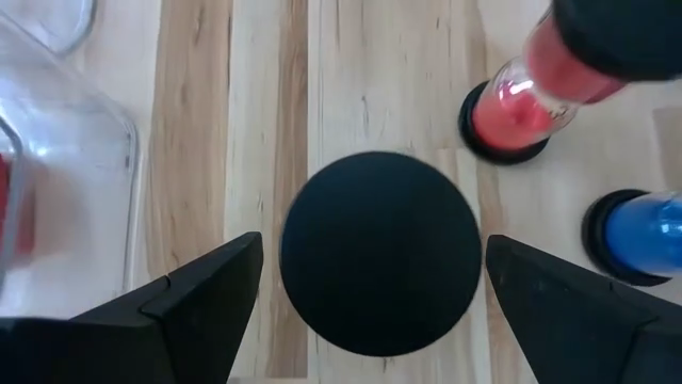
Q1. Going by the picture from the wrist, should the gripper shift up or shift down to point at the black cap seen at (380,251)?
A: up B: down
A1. A: up

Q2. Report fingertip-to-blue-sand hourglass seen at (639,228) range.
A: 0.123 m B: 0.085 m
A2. A: 0.123 m

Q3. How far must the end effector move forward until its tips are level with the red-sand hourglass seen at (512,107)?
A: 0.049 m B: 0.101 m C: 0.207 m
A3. A: 0.049 m

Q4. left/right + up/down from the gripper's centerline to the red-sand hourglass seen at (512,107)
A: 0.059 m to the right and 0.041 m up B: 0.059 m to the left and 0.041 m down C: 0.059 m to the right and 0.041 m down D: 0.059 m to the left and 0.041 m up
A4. A: 0.059 m to the right and 0.041 m up

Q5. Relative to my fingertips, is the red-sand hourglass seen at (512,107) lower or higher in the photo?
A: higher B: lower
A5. A: higher

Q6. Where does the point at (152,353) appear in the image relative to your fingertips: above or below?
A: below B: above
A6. A: below

